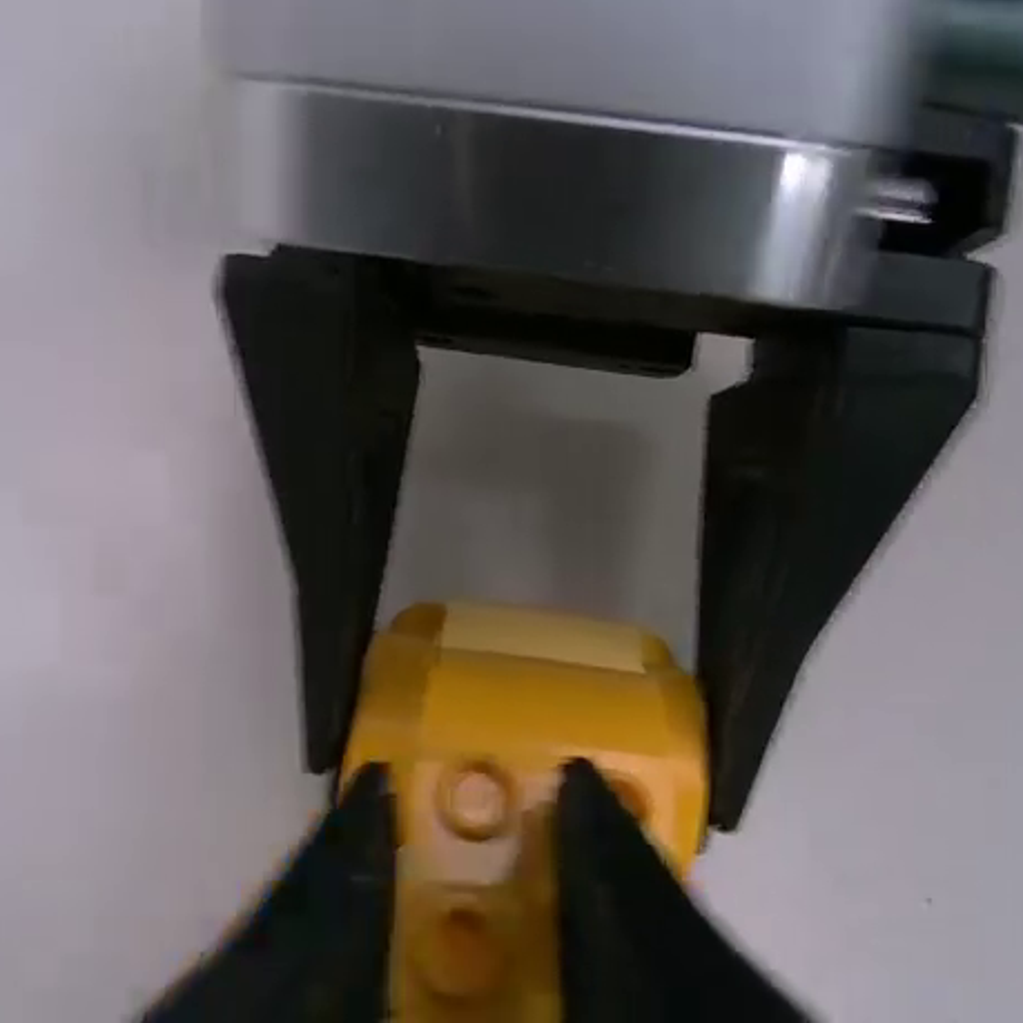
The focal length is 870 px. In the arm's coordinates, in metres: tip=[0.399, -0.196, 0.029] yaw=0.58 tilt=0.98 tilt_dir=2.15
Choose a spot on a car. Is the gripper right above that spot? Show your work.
Car: at (531, 725)
Going straight down, the gripper lands at: (474, 826)
Error right in the picture: about 0.007 m
Error up in the picture: about 0.012 m
Picture right, in the arm's axes = (cos(yaw), sin(yaw)) = (cos(0.58), sin(0.58)) = (0.836, 0.548)
Picture up, in the arm's axes = (-sin(yaw), cos(yaw)) = (-0.548, 0.836)
Move = error right * picture right + error up * picture up = 0.007 * (0.836, 0.548) + 0.012 * (-0.548, 0.836) = (-0.001, 0.014) m
Goal = tip + move = (0.399, -0.196) + (-0.001, 0.014) = (0.398, -0.182) m
Length of the move = sqrt((-0.001)^2 + 0.014^2) = 0.014 m
Lined up (within 0.02 m)? 0.014 < 0.02, so yes
